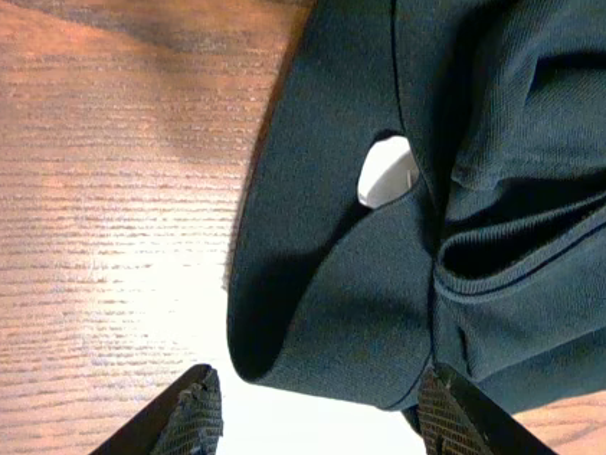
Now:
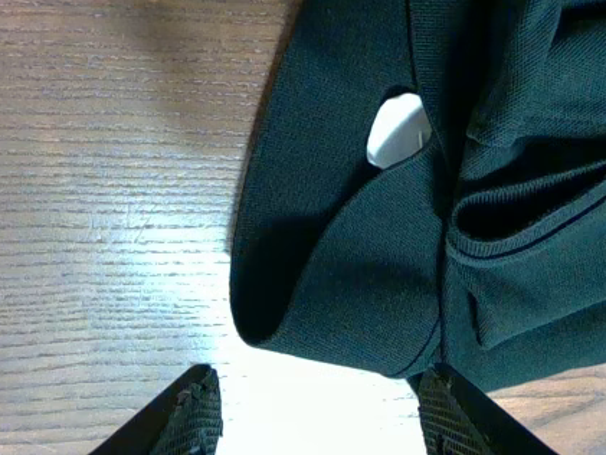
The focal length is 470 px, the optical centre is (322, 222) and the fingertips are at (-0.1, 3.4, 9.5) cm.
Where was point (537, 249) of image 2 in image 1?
[522, 285]
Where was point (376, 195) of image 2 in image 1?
[367, 233]
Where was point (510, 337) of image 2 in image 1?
[501, 369]
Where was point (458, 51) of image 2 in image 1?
[443, 97]
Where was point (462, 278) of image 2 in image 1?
[451, 313]
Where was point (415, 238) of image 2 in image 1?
[406, 273]
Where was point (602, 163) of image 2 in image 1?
[580, 204]
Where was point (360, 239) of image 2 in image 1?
[353, 276]
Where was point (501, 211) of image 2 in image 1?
[485, 249]
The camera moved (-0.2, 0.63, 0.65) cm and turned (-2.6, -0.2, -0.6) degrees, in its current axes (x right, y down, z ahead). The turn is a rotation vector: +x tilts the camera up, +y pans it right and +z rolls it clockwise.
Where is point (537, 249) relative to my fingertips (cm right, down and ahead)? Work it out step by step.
Same point in image 1: (522, 285)
Lens distortion: small
With the camera's turn undone = (522, 285) rotated by (2.6, 0.2, 0.6) degrees = (522, 266)
Shift in y = 266 - 249 = 17 px
Pixels from centre = 266 - 222 = 44 px
Depth = (focal length * move down - pixels from centre * move ahead) / shift = (470 * 0.63 - 44 * 0.65) / 17 = (296.1 - 28.6) / 17 = 267.5 / 17 = 15.7 cm
Right of the camera = (x - centre x) * depth / focal length = (537 - 322) * 15.7 / 470 = 7.2 cm
Down from the camera = (y - centre y) * depth / focal length = (249 - 222) * 15.7 / 470 = 0.9 cm
Offset = (right, down, depth) - fingertips = (7.2, 0.9, 15.7) - (-0.1, 3.4, 9.5) = (7.3, -2.5, 6.2) cm
Would closing now pinch that exact spot? no
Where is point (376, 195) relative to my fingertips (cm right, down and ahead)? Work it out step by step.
Same point in image 1: (367, 233)
Lens distortion: small
With the camera's turn undone = (367, 233) rotated by (2.6, 0.2, 0.6) degrees = (369, 212)
Shift in y = 212 - 195 = 17 px
Pixels from centre = 212 - 222 = -10 px
Depth = (focal length * move down - pixels from centre * move ahead) / shift = (470 * 0.63 - (-10) * 0.65) / 17 = (296.1 - (-6.5)) / 17 = 302.6 / 17 = 17.8 cm
Right of the camera = (x - centre x) * depth / focal length = (376 - 322) * 17.8 / 470 = 2.0 cm
Down from the camera = (y - centre y) * depth / focal length = (195 - 222) * 17.8 / 470 = -1.0 cm
Offset = (right, down, depth) - fingertips = (2.0, -1.0, 17.8) - (-0.1, 3.4, 9.5) = (2.1, -4.4, 8.3) cm
Would closing now pinch that exact spot? no
